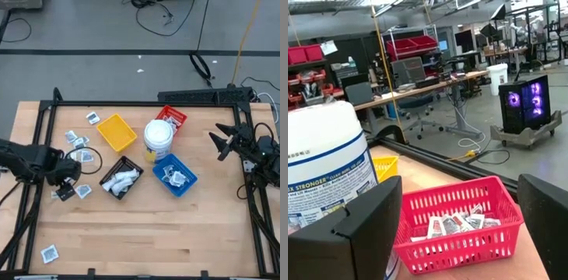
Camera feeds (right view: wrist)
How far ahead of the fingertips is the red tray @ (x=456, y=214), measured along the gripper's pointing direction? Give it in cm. about 19.6 centimeters
